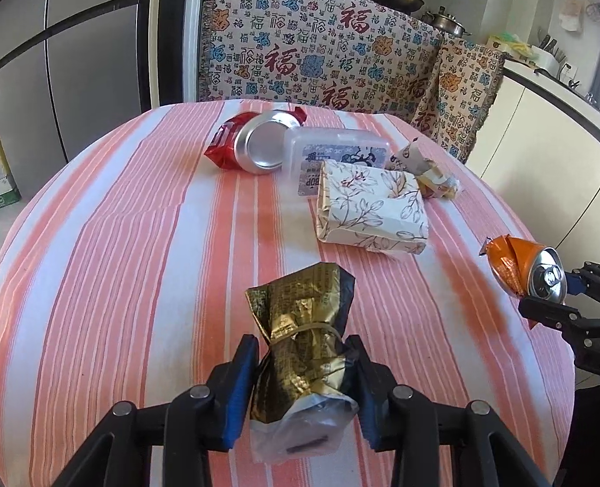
Give me the range from the camera to the gold foil bag @ (301, 351).
about 3.5 inches
is pixel (490, 308) more distant from the lens than the striped tablecloth @ (131, 274)
(yes/no)
yes
Estimate, in the real 3D scene, the distance from the striped tablecloth @ (131, 274) to the gold foil bag @ (301, 351).
about 5.4 inches
Give me the range from the camera to pixel (454, 231).
about 9.9 inches
Let me know the depth of pixel (125, 387).
about 4.2 inches
Out of pixel (119, 373) and pixel (132, 273), which one is the farther away?
pixel (132, 273)
Estimate depth: pixel (454, 422).
about 2.2 inches
